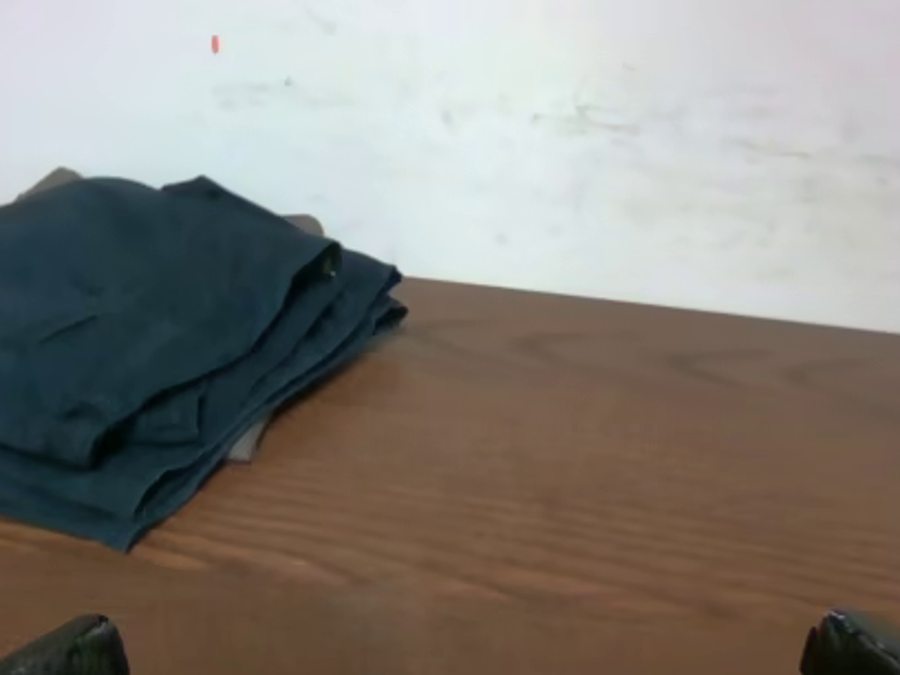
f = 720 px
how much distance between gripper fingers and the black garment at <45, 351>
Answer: Estimated at 0.35 m.
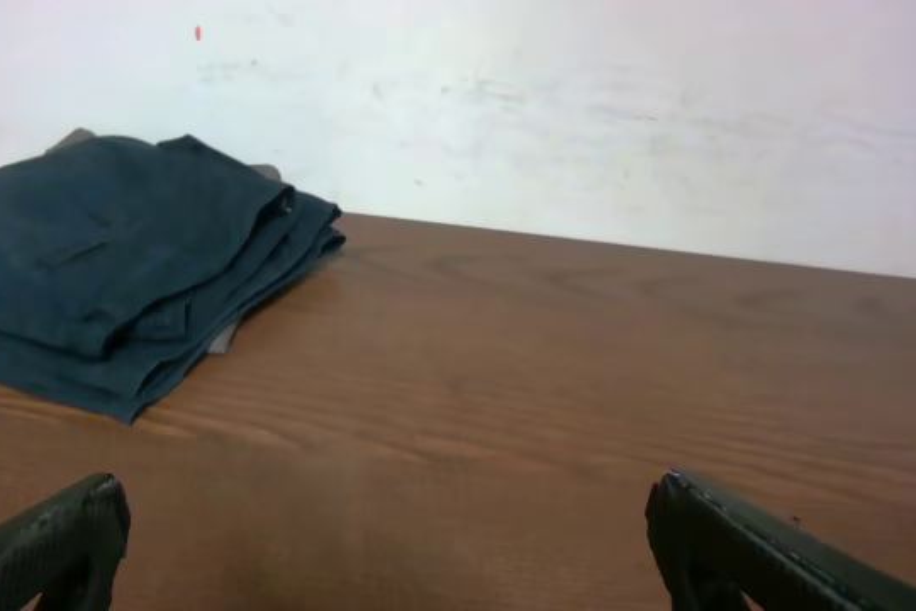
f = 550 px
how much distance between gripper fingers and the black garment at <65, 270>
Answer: Estimated at 0.35 m.
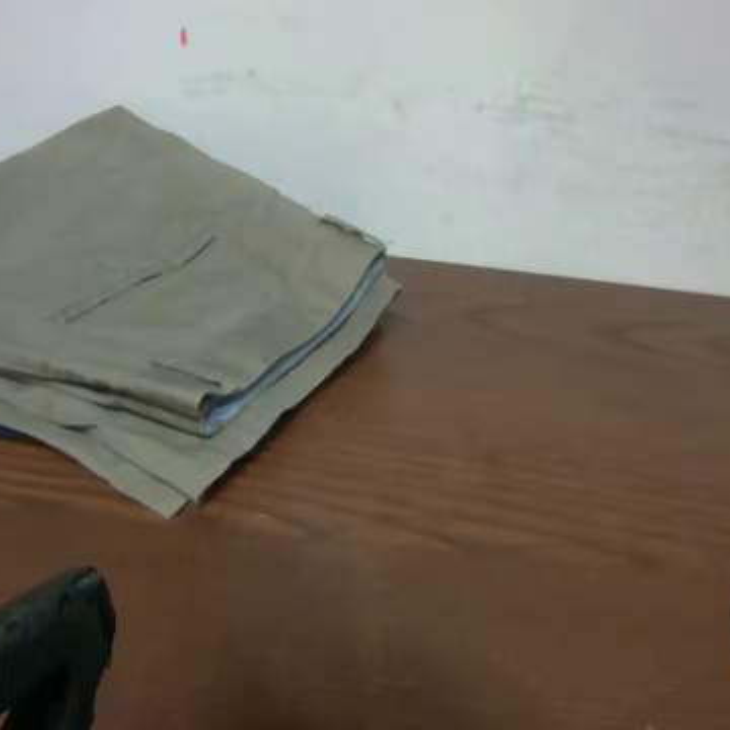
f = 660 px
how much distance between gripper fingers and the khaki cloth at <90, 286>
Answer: Estimated at 0.37 m.
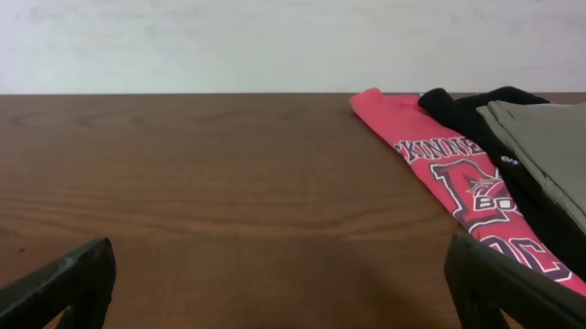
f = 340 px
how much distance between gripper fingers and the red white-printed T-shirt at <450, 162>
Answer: Estimated at 0.38 m.
